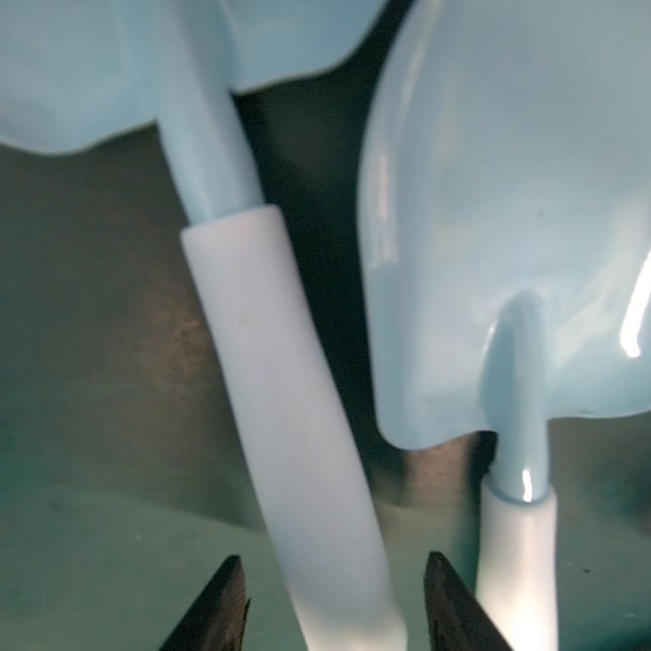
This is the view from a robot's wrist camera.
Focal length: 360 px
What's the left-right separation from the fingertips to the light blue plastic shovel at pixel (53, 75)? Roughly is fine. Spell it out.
four centimetres to the left
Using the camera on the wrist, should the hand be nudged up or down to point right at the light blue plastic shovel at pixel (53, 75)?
up
